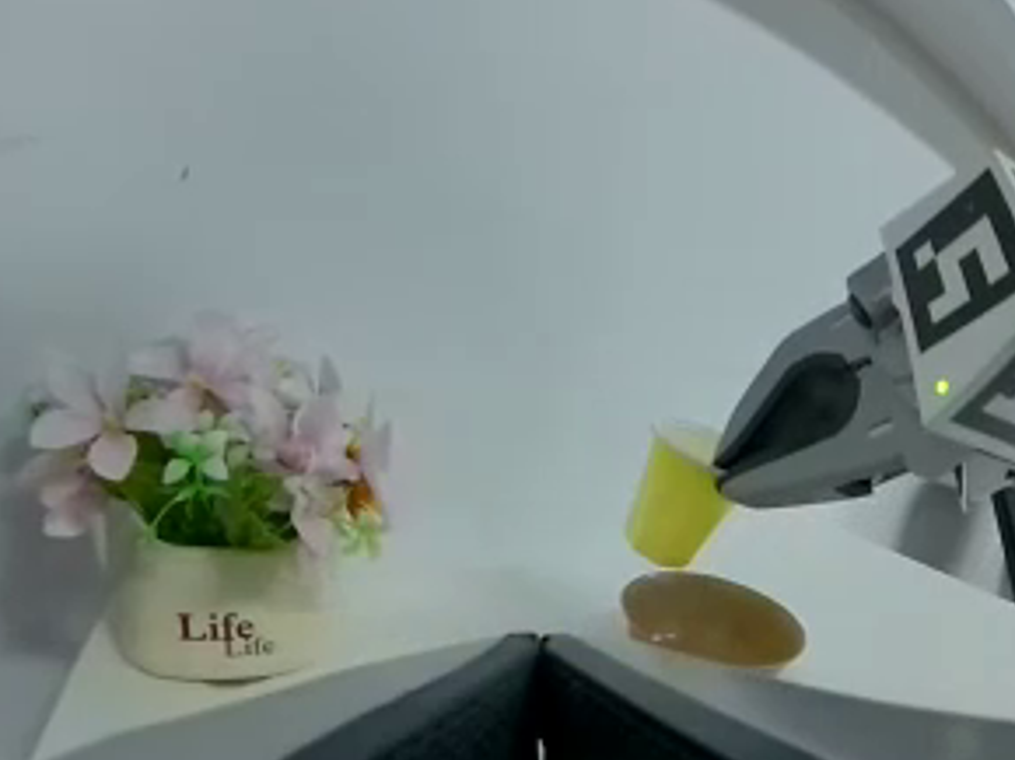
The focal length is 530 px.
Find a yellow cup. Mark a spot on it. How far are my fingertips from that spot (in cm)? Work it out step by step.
Where the fingertips would meet: pixel (571, 625), depth ≈ 11.0 cm
Yellow cup: pixel (677, 499), depth ≈ 28.7 cm
Forward = object depth - fingertip depth = 28.7 - 11.0 = 17.7 cm
Right of the fingertips ≈ 7.1 cm
Down from the fingertips ≈ 1.2 cm
Distance = sqrt(forward^2 + right^2 + down^2) = sqrt(17.7^2 + 7.1^2 + 1.2^2) = 19.1 cm
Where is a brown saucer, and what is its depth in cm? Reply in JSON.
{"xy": [712, 621], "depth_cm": 31.5}
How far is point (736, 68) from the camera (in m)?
0.471
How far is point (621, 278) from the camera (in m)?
0.451
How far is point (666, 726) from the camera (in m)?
0.071
